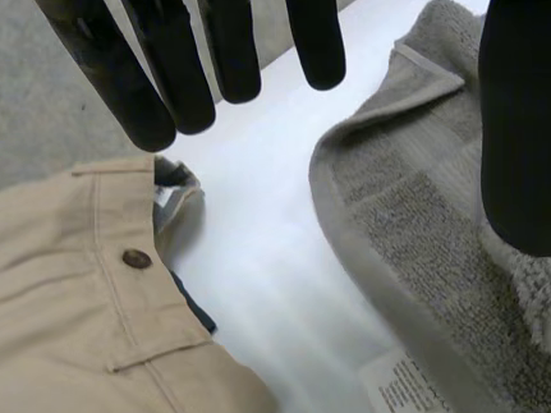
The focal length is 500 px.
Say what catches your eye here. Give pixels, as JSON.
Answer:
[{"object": "brown button", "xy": [137, 260]}, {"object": "white care label", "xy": [405, 400]}]

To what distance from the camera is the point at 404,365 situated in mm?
231

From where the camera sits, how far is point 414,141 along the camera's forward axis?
13.43 inches

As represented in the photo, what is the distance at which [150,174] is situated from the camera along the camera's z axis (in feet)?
1.219

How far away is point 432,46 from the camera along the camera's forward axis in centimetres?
40.5

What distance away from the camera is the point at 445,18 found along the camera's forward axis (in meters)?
0.398
